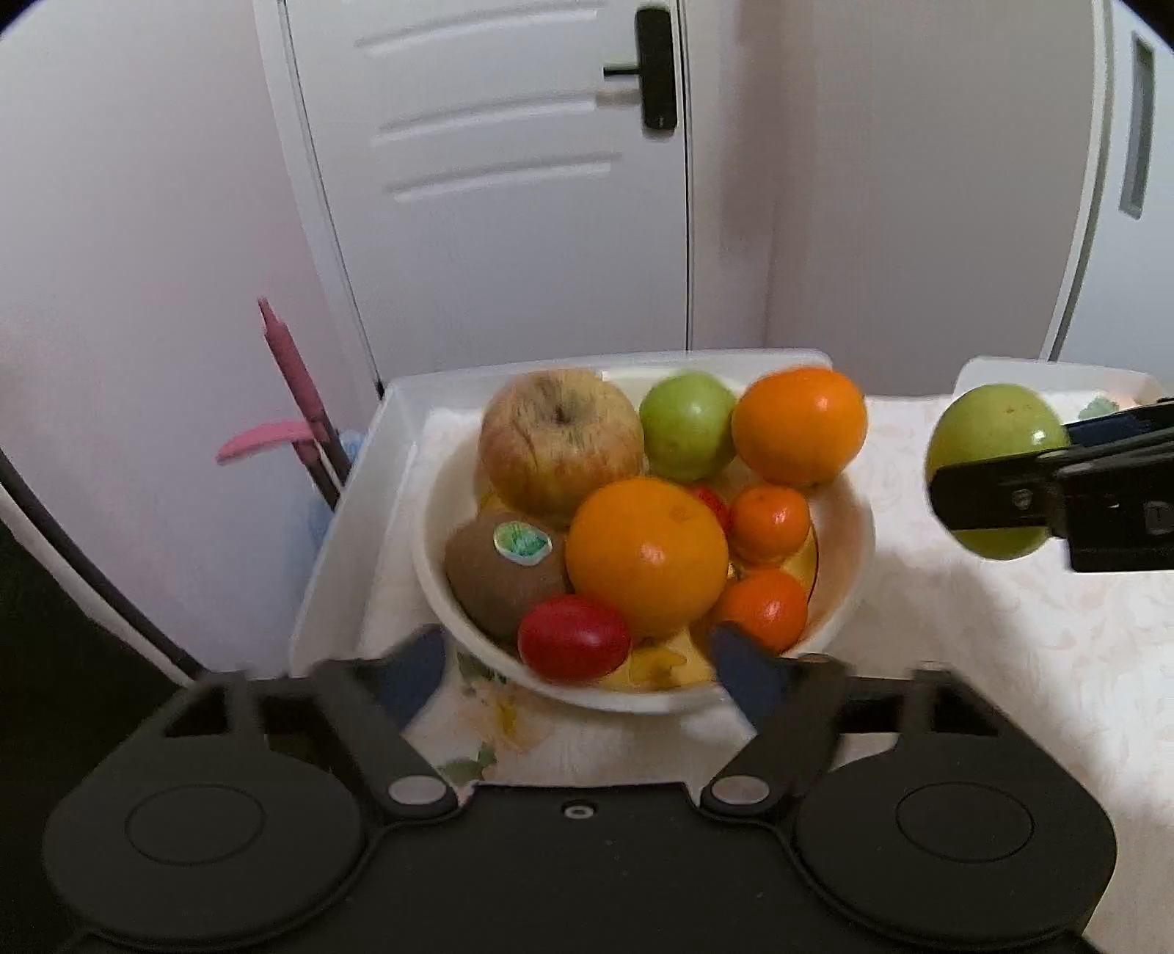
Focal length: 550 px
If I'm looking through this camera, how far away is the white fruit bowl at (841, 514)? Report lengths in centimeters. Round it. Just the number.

22

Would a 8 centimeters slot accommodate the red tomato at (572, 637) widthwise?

Yes

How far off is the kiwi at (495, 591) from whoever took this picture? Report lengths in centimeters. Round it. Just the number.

19

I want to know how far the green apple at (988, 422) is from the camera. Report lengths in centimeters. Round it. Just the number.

12

